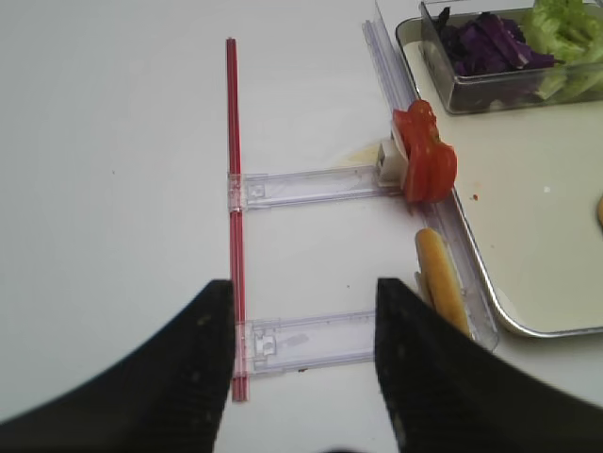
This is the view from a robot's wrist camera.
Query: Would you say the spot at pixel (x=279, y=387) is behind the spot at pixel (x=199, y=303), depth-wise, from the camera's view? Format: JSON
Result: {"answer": true}
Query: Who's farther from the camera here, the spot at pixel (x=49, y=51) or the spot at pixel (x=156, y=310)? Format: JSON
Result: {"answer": "spot at pixel (x=49, y=51)"}
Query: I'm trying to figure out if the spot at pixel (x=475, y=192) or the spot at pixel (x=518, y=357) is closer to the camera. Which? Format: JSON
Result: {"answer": "spot at pixel (x=518, y=357)"}
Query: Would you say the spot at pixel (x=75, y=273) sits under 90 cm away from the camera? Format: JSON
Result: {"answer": true}
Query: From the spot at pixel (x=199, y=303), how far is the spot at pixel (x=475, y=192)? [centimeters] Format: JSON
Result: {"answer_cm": 35.5}
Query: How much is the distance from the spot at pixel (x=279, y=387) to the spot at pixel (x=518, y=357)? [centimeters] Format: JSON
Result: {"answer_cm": 17.0}
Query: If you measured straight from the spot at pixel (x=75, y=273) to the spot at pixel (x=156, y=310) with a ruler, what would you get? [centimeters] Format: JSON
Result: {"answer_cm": 7.8}
